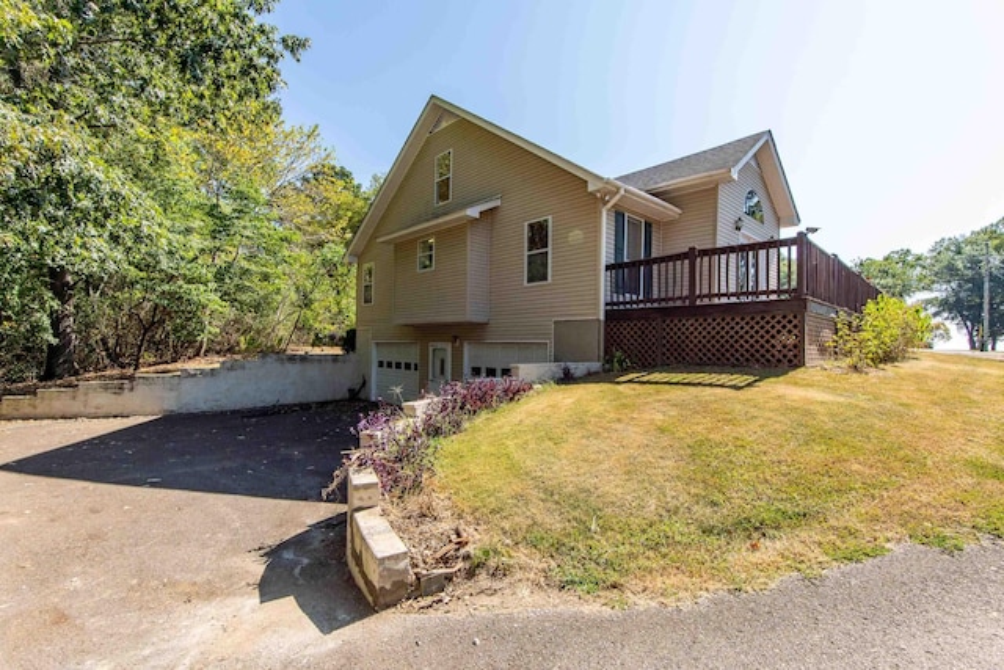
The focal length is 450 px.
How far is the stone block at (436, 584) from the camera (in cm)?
339.1
